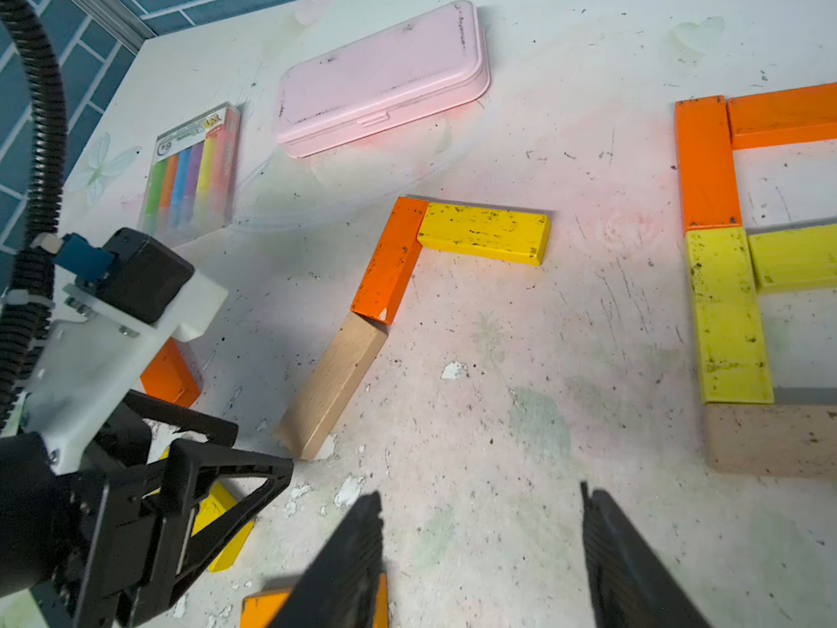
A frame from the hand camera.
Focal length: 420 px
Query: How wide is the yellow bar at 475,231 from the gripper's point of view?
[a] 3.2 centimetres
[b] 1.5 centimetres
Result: a
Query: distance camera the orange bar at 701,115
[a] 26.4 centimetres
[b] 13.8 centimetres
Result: a
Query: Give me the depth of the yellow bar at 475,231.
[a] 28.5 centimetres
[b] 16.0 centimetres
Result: a
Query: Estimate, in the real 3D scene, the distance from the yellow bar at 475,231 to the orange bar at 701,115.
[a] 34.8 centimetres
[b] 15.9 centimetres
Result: b
